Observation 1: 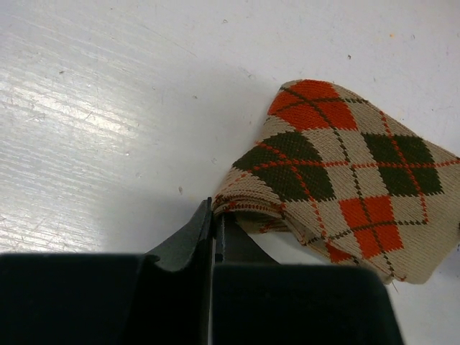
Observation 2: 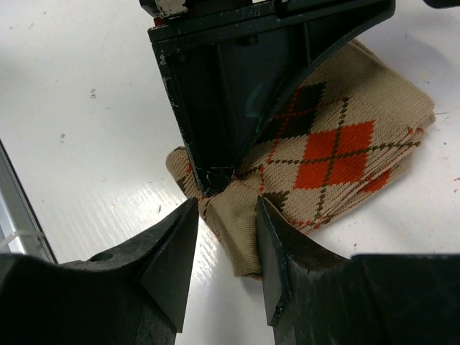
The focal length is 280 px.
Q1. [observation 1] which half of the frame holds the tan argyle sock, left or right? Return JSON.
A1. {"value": "right"}

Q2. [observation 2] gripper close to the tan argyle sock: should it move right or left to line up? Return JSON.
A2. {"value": "right"}

